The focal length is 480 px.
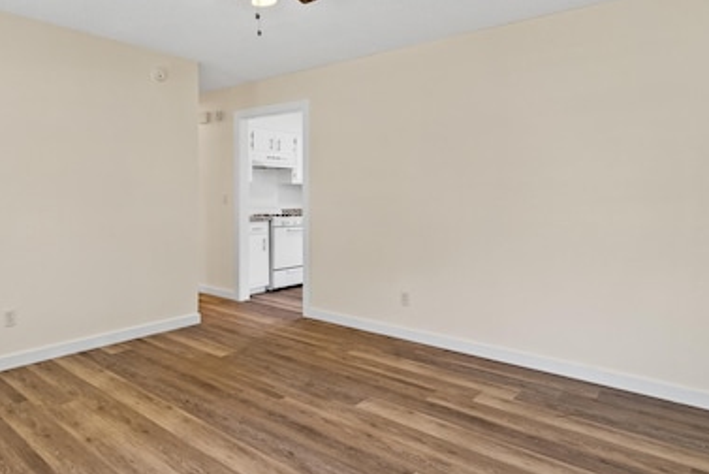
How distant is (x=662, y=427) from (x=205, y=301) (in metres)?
4.22

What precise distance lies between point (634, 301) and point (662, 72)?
4.68 feet

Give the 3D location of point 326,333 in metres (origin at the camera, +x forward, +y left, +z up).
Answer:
(4.38, 0.30, -0.84)

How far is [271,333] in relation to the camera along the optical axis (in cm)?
430

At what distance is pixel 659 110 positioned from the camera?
3.10 meters

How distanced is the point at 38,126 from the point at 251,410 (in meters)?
2.54

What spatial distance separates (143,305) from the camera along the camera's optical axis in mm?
4050

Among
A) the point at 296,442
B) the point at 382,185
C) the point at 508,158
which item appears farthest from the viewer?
the point at 382,185

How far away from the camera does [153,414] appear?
2.68 meters

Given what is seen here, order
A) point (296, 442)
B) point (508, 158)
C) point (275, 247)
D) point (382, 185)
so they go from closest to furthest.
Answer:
1. point (296, 442)
2. point (508, 158)
3. point (382, 185)
4. point (275, 247)

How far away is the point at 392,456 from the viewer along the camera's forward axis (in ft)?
7.97

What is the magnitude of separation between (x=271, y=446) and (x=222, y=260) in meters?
3.48

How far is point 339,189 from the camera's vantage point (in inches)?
180

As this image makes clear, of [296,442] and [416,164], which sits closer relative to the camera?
[296,442]

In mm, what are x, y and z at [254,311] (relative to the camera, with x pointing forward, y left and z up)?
(5065, 1101, -764)

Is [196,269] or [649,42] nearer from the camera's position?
[649,42]

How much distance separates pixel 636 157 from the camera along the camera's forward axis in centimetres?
319

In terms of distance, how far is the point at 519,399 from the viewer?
315cm

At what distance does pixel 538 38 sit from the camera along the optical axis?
3440mm

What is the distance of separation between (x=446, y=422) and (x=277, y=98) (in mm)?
3480

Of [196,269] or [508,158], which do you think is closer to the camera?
[508,158]

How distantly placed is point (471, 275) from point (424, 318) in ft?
1.88

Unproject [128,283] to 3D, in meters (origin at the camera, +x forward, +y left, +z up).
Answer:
(3.92, 1.96, -0.38)
